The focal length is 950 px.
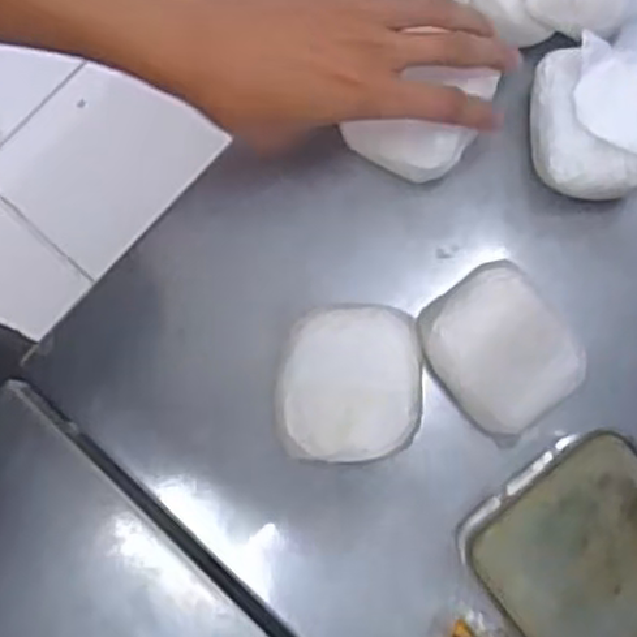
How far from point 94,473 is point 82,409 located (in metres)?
0.035

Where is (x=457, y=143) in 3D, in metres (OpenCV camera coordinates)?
(0.075, -0.094, 0.500)

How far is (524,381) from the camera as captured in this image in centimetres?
48.3

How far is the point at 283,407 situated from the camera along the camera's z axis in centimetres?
49.5

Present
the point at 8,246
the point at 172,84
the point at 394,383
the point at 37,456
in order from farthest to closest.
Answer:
the point at 8,246 → the point at 37,456 → the point at 394,383 → the point at 172,84

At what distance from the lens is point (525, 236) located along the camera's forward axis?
537 millimetres

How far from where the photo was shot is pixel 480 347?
0.486 m

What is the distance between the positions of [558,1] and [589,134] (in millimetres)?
72

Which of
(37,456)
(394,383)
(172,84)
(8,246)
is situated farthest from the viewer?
(8,246)

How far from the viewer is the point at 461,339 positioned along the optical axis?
0.487m

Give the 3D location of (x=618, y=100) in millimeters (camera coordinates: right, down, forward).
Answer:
(160, -116, 491)

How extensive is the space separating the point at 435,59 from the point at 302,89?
0.242 feet

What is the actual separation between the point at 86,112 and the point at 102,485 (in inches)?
40.08

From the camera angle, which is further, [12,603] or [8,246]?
[8,246]

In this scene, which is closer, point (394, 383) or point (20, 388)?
point (394, 383)

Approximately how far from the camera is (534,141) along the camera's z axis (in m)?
0.515

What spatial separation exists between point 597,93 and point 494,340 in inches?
5.67

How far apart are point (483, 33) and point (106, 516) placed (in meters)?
0.329

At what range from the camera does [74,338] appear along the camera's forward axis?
543 mm

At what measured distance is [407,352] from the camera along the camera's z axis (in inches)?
19.28

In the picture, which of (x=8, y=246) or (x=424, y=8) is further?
(x=8, y=246)

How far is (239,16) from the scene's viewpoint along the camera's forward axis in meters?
0.429

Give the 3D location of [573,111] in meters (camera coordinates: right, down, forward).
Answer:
(0.137, -0.111, 0.494)
